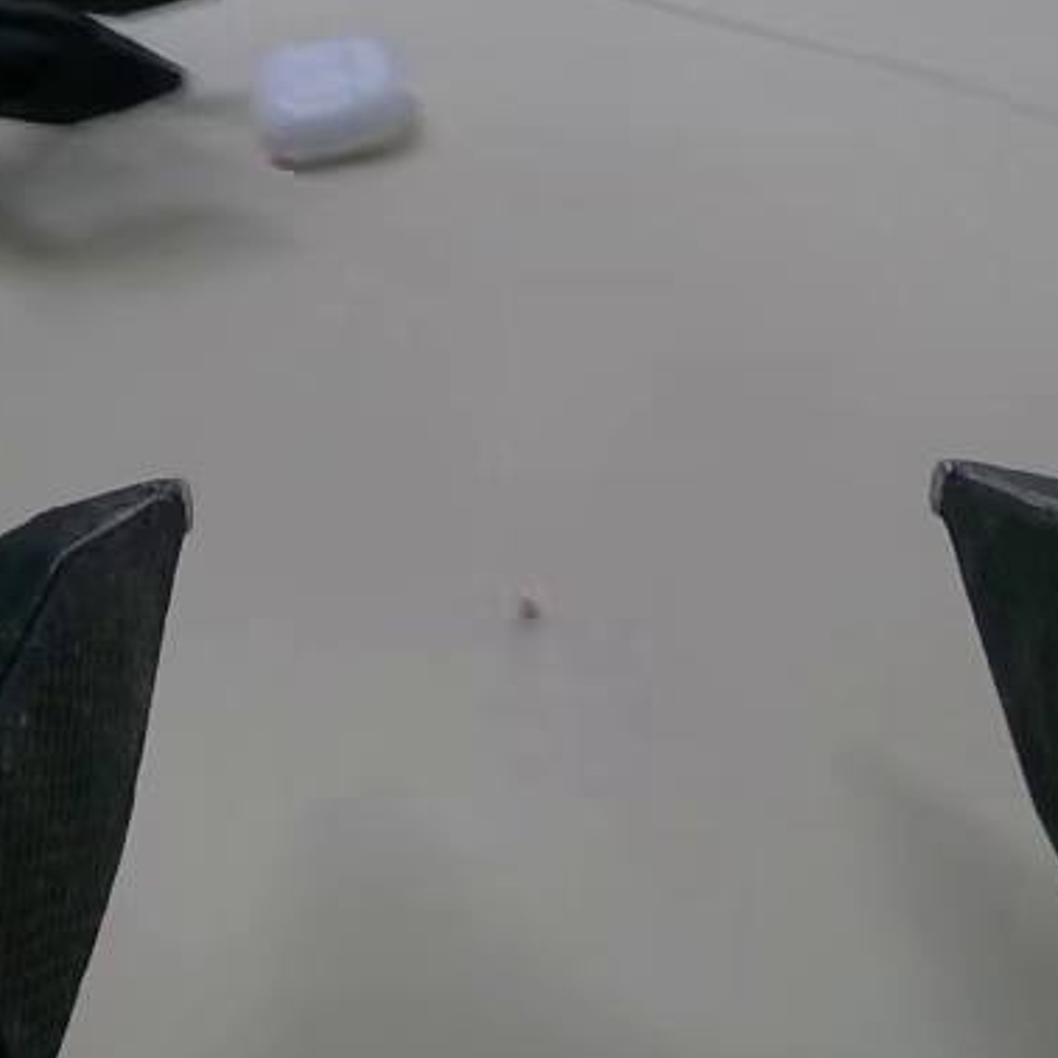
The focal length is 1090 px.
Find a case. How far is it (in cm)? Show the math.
Position in the image: (334, 99)
Edges: (256, 116), (404, 86)
Span in pixels = √((404 - 256)² + (116 - 86)²) = 151 px
Actual span ≈ 4.4 cm
Depth = focal length · actual span / span in pixels = 1090 · 4.4 / 151 = 31.8 cm
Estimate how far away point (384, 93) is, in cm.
31.7
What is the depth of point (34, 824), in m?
0.067
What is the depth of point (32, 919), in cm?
6.6
